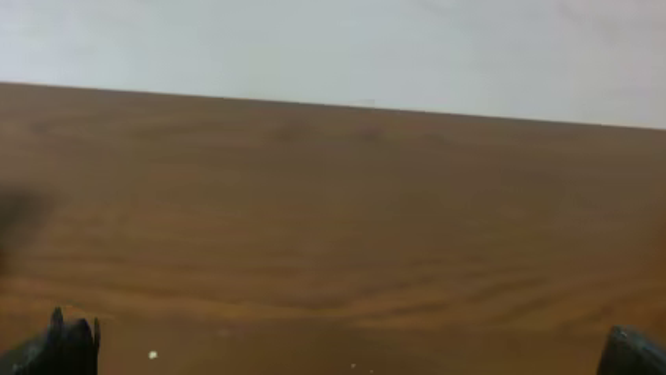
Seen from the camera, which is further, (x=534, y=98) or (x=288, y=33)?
(x=534, y=98)

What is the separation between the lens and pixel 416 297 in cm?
35.3

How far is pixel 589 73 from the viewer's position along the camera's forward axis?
1.964ft

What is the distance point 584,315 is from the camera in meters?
0.351

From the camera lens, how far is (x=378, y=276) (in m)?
0.366

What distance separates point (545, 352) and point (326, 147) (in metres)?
0.285

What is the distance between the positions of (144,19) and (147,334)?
1.250ft

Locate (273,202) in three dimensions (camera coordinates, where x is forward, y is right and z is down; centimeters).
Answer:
(43.1, -5.0, 1.2)

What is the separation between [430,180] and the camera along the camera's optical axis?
48.6cm

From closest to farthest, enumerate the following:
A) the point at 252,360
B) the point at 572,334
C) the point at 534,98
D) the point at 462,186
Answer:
the point at 252,360 < the point at 572,334 < the point at 462,186 < the point at 534,98

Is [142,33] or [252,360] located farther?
[142,33]

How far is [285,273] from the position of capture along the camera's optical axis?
1.182 feet

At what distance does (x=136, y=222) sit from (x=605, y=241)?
0.383 metres

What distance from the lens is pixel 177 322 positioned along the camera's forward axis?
0.315 metres

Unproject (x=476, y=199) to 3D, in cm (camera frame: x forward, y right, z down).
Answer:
(46.7, 13.2, 1.1)

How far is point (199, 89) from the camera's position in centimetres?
60.1

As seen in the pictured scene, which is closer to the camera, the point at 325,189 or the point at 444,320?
the point at 444,320

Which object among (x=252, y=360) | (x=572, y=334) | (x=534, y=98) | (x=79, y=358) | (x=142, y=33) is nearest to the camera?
(x=79, y=358)

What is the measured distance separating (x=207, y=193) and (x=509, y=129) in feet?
1.193

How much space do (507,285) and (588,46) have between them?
0.359m

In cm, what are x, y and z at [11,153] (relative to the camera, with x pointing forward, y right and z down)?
(45.7, -28.5, -3.0)

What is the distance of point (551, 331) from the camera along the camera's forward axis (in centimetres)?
33.7

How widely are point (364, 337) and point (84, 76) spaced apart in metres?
0.465
